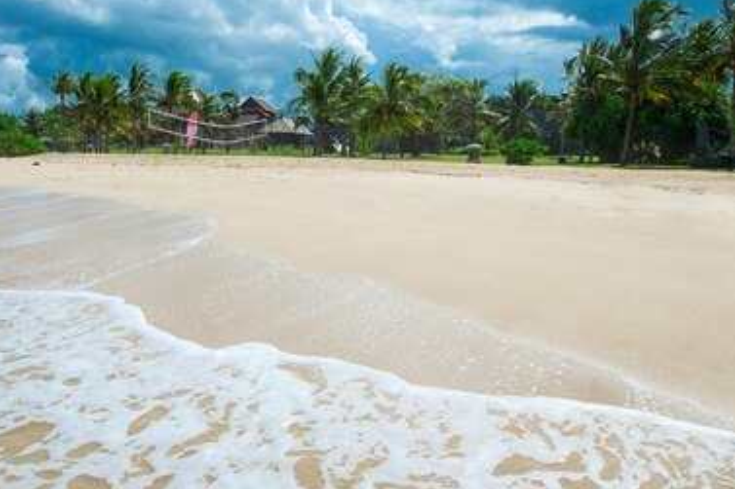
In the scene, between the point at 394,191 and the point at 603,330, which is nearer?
the point at 603,330

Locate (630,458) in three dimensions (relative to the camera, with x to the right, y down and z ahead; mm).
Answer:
(1029, 841, 2340)

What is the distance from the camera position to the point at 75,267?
514 centimetres

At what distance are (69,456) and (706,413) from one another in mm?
2812

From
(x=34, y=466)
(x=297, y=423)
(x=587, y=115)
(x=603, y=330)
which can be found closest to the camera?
(x=34, y=466)

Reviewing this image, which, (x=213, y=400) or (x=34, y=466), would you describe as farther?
(x=213, y=400)

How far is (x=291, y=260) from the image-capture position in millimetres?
5372

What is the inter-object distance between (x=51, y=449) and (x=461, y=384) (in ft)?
6.37

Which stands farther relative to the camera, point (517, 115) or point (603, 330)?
point (517, 115)

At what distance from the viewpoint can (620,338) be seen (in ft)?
11.6

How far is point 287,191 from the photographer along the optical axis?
38.0ft

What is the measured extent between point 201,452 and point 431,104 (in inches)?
1822

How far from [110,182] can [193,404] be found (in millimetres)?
14683

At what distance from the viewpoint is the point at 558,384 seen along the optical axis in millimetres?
2964

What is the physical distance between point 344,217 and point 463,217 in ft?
5.43

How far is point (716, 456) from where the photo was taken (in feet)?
7.82

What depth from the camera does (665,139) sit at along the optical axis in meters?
34.3

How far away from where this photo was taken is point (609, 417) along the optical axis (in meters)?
2.66

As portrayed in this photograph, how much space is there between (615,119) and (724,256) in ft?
106

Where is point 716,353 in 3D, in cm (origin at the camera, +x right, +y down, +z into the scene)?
(193, 60, 332)

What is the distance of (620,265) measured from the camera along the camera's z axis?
510 cm

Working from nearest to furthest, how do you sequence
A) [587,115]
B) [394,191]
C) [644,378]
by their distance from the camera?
[644,378]
[394,191]
[587,115]

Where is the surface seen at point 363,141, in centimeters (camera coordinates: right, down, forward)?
(-40, -791, 4129)
